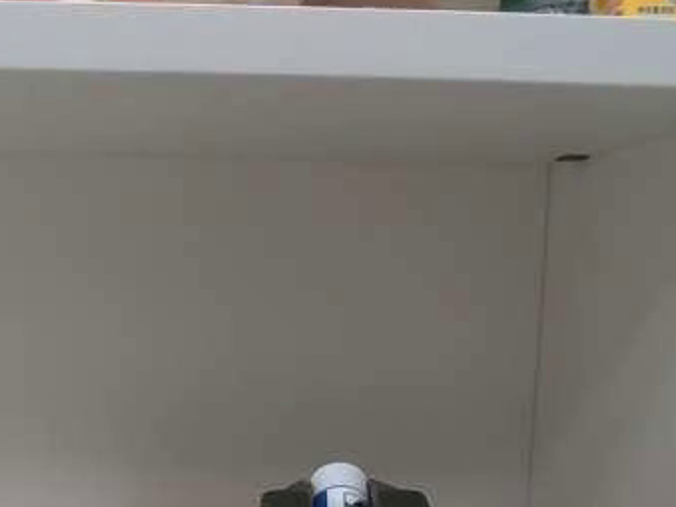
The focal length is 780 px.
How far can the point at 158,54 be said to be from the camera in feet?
0.681

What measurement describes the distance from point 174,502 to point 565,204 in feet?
0.918

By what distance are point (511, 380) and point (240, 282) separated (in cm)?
16.8

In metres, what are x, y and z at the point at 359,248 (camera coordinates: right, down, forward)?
(0.012, -0.002, 0.451)

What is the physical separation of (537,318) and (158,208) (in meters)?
0.227

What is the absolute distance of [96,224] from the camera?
0.443m

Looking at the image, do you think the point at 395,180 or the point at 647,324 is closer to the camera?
the point at 647,324

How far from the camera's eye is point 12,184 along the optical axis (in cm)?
44.0

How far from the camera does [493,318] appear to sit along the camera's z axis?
45.6 centimetres

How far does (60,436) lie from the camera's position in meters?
0.446

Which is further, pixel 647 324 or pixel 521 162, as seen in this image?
pixel 521 162

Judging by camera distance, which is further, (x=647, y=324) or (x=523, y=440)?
(x=523, y=440)

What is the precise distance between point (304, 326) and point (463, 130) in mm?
178

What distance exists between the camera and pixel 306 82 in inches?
8.66

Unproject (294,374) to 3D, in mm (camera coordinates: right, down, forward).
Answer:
(-26, 71, 451)

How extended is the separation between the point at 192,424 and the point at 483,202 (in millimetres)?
212

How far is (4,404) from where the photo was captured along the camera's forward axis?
0.444 metres

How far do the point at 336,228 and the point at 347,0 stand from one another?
121 mm

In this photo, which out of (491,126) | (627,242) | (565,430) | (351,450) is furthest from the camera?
(351,450)

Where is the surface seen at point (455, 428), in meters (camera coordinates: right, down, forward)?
(0.069, 0.104, 0.457)

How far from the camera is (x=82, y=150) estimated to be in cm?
42.1

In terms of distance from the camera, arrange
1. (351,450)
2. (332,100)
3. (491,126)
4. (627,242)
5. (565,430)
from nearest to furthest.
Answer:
1. (332,100)
2. (491,126)
3. (627,242)
4. (565,430)
5. (351,450)

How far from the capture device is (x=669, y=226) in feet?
0.996
